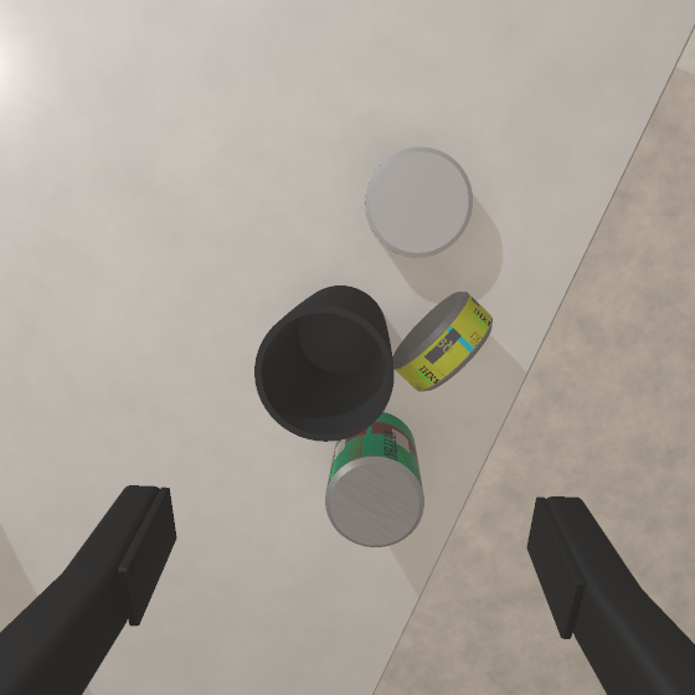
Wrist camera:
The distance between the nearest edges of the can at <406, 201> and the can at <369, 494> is 14.2 cm.
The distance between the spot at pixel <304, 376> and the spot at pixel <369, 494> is 10.8 cm.
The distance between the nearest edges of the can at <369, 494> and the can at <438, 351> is 4.1 cm.
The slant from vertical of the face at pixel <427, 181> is 90°.
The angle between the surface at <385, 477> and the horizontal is 0°.
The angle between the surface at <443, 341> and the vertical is 85°.
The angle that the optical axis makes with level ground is 77°.
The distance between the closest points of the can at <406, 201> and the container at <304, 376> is 4.2 cm.
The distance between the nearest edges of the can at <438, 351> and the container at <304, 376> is 0.5 cm.
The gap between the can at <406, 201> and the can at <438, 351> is 3.5 cm.
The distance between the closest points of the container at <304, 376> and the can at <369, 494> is 3.4 cm.
